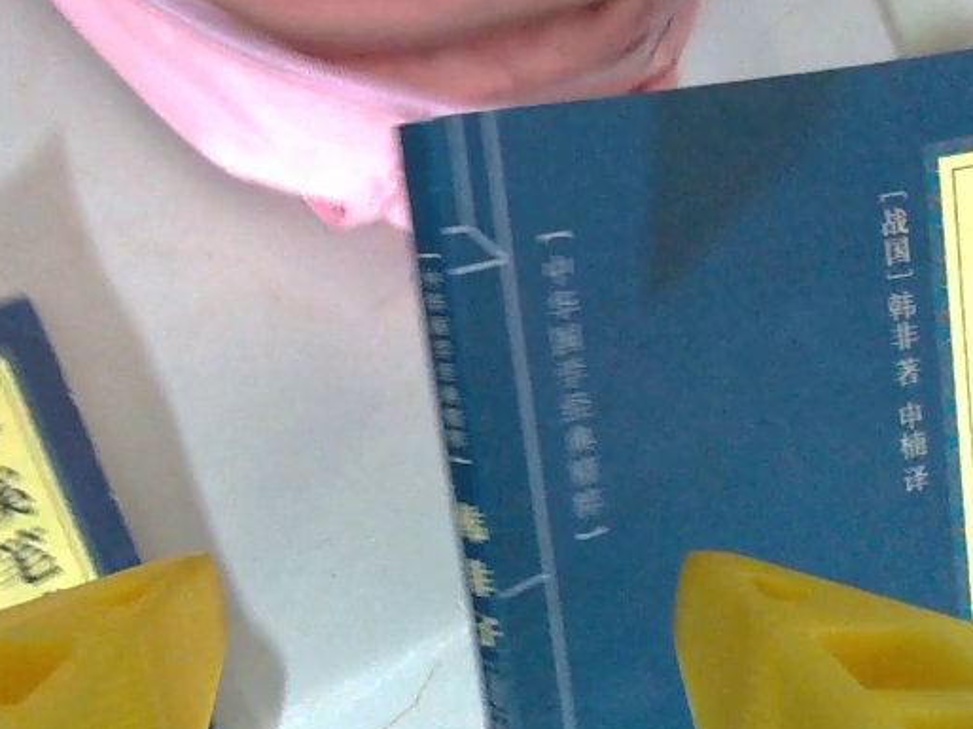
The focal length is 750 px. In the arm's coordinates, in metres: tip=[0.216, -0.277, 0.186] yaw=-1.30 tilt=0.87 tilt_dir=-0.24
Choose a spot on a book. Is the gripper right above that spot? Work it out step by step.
Book: at (735, 315)
Going straight down, the gripper lands at: (182, 544)
Offset right in the picture: about 0.047 m
Offset up in the picture: about 0.039 m
Picture right, in the arm's axes = (cos(yaw), sin(yaw)) = (cos(-1.30), sin(-1.30)) = (0.267, -0.964)
Picture up, in the arm's axes = (-sin(yaw), cos(yaw)) = (0.964, 0.267)
Move = offset right * picture right + offset up * picture up = 0.047 * (0.267, -0.964) + 0.039 * (0.964, 0.267) = (0.050, -0.035) m
New position = tip + move = (0.216, -0.277) + (0.050, -0.035) = (0.266, -0.312) m
Distance to move = sqrt(0.050^2 + (-0.035)^2) = 0.061 m
Lined up (within 0.02 m)? 0.061 >= 0.02, so no
